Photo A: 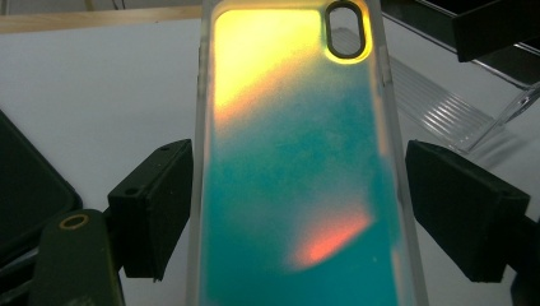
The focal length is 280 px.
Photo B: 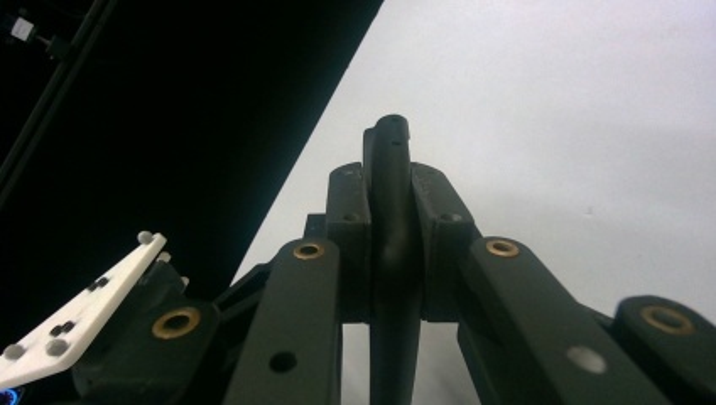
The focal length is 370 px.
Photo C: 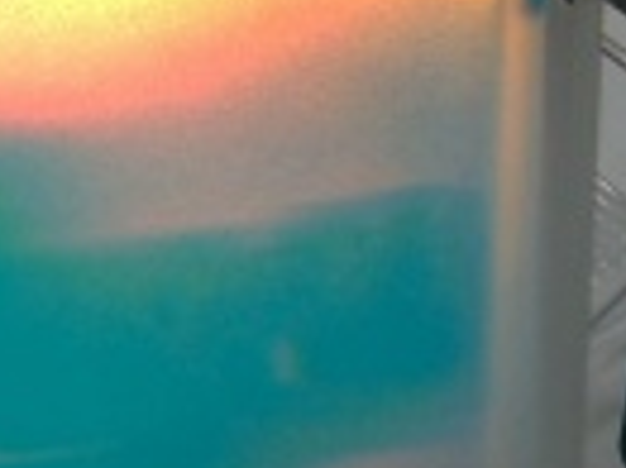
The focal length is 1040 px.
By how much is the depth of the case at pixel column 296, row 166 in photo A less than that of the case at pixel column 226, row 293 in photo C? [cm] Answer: 2.1cm
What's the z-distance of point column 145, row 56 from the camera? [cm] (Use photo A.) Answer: 28.6cm
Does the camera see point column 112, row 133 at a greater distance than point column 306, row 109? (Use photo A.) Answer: yes
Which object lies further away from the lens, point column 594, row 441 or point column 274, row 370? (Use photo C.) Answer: point column 594, row 441
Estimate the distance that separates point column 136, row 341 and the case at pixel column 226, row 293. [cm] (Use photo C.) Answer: 1.0cm
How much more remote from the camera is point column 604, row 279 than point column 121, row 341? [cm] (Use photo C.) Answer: 22.8cm
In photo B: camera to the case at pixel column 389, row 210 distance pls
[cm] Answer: 9.2cm
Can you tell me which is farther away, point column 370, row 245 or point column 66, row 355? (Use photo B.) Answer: point column 66, row 355
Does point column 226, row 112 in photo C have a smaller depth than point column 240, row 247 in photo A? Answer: no
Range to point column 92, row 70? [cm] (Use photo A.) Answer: 25.5cm
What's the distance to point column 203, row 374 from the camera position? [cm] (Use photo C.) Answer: 10.5cm
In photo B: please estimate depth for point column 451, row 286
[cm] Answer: 8.3cm
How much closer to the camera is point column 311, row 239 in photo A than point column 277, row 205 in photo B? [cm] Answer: 44.2cm
